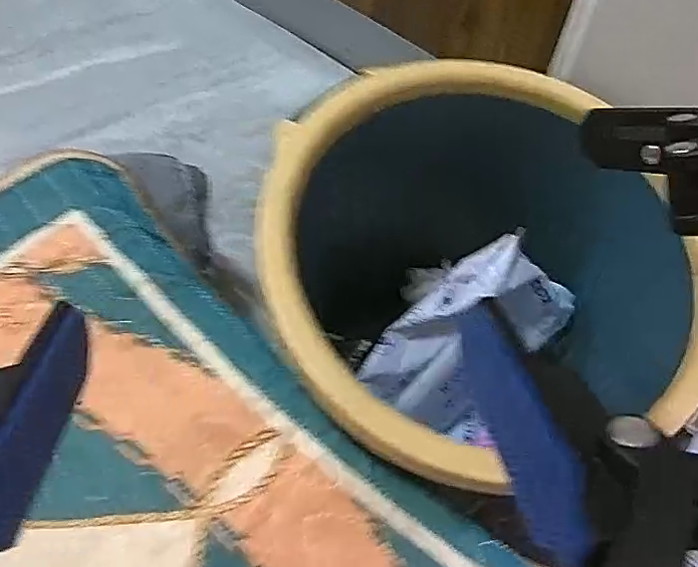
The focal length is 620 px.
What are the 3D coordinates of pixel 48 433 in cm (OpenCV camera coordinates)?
(-4.6, 2.5, 8.7)

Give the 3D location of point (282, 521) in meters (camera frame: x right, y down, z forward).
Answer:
(-0.025, 0.102, 0.248)

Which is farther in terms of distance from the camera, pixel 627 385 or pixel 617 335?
pixel 617 335

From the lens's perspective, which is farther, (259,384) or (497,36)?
(497,36)

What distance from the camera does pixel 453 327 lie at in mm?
392

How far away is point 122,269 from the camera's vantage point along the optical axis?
29.3 centimetres

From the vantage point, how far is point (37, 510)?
0.24 m

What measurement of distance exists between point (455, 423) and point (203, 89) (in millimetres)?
495

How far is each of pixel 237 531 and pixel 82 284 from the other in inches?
5.56

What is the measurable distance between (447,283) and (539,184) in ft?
0.32

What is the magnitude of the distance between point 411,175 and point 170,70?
17.68 inches

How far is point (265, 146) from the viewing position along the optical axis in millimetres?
666

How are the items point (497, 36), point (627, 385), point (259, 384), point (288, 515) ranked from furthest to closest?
point (497, 36)
point (627, 385)
point (259, 384)
point (288, 515)

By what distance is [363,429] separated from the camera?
24.5 cm

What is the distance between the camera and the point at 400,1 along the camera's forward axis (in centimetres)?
60.0

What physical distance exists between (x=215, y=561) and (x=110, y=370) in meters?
0.10

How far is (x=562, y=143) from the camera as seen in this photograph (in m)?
0.38

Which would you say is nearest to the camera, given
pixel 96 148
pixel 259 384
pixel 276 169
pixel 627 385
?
pixel 259 384

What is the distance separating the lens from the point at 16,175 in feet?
1.05

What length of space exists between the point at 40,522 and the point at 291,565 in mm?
108

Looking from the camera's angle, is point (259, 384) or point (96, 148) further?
point (96, 148)

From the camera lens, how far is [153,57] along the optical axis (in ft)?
2.37

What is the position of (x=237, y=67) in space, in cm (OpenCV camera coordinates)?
(-13.8, -26.8, 72.9)
